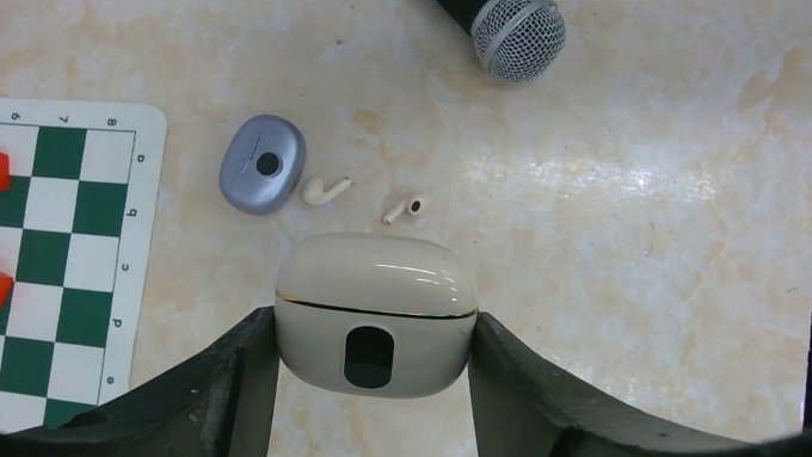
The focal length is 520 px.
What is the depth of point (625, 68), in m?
0.321
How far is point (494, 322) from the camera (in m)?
0.131
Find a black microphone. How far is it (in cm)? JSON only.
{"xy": [509, 17], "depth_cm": 28.4}
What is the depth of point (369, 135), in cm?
33.5
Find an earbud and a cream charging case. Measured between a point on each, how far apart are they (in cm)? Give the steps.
Earbud: pixel (315, 196), depth ≈ 32.7 cm
Cream charging case: pixel (375, 291), depth ≈ 12.4 cm
Difference across the image ≈ 6.0 cm
Depth difference = 32.7 - 12.4 = 20.3 cm
Total distance = √(difference across the image² + depth difference²) = √(6.0² + 20.3²) = 21.2 cm
